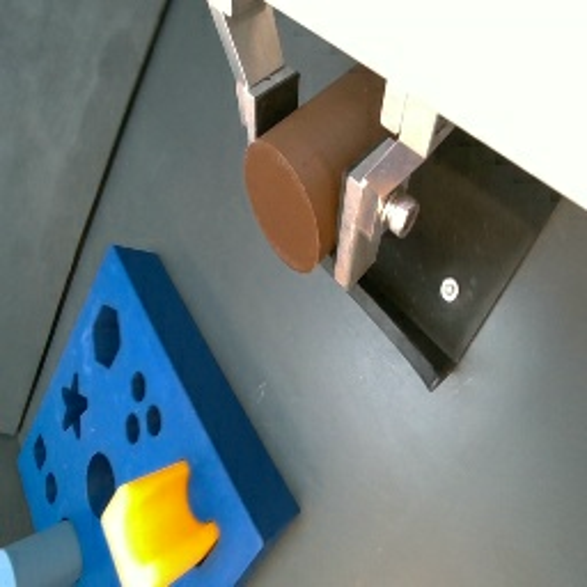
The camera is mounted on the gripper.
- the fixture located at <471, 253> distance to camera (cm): 21.0
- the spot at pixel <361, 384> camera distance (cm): 24.7
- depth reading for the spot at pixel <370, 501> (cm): 24.0
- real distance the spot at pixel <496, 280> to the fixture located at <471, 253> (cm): 1.8
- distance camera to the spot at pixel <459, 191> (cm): 21.4
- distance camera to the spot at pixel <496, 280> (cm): 20.3
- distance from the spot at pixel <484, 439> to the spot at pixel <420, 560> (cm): 7.1
